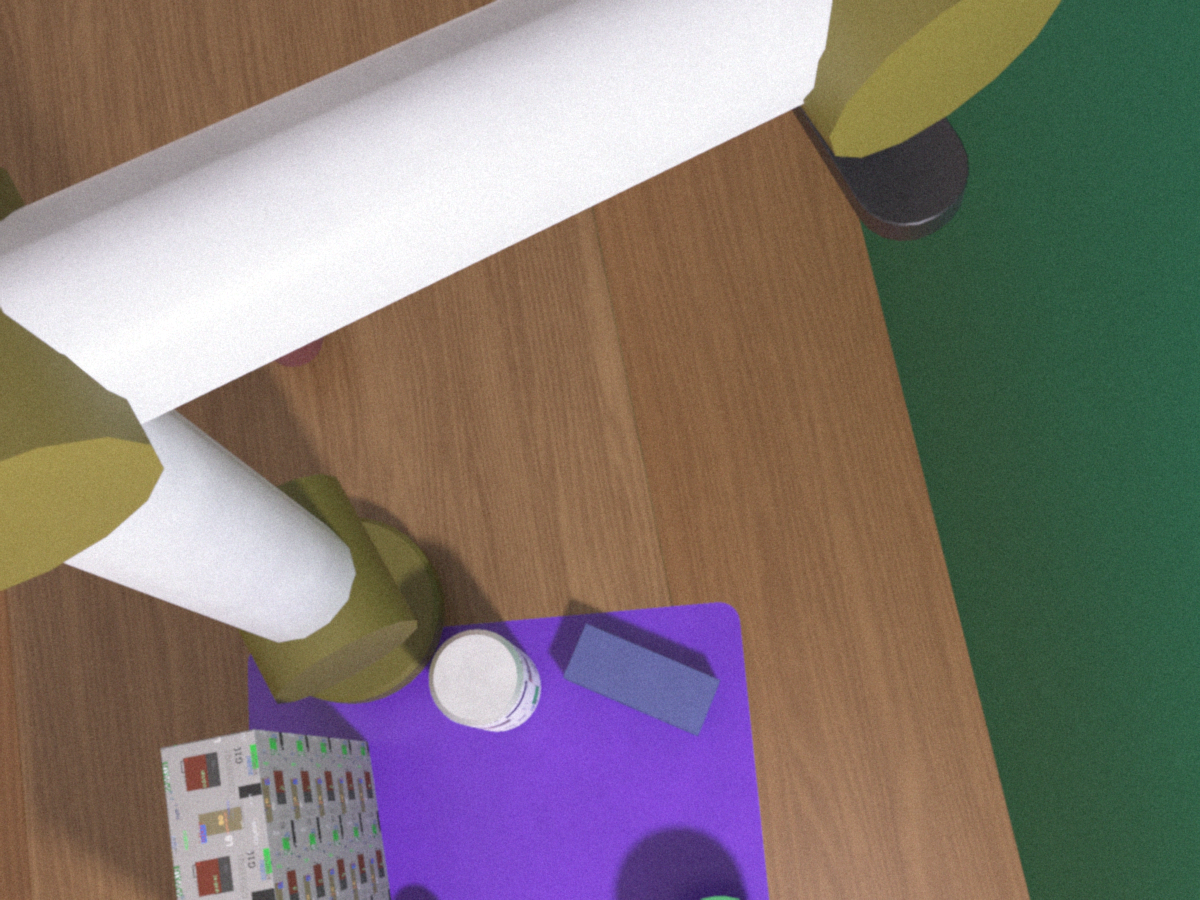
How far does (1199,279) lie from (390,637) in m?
0.57

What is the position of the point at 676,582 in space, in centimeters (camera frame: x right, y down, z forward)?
(9.8, 17.1, 177.8)

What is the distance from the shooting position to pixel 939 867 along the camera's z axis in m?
1.68

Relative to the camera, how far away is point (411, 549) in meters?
1.06

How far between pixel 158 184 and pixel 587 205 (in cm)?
15.9

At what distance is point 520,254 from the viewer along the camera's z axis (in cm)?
115.1

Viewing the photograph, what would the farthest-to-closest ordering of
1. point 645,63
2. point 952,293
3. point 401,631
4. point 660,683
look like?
point 952,293
point 660,683
point 401,631
point 645,63

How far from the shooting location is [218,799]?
2.553 feet

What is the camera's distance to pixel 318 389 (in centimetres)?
113.5

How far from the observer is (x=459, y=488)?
3.636 ft

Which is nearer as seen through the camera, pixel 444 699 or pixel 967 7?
pixel 967 7

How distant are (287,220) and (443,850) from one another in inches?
27.37

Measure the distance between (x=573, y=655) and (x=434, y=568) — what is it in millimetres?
135

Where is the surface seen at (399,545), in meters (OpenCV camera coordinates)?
(-0.154, 0.074, 1.065)

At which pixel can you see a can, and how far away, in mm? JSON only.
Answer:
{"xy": [484, 681], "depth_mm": 950}

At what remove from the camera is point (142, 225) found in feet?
1.48

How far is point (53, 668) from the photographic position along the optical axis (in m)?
1.10

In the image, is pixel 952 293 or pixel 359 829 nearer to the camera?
pixel 359 829
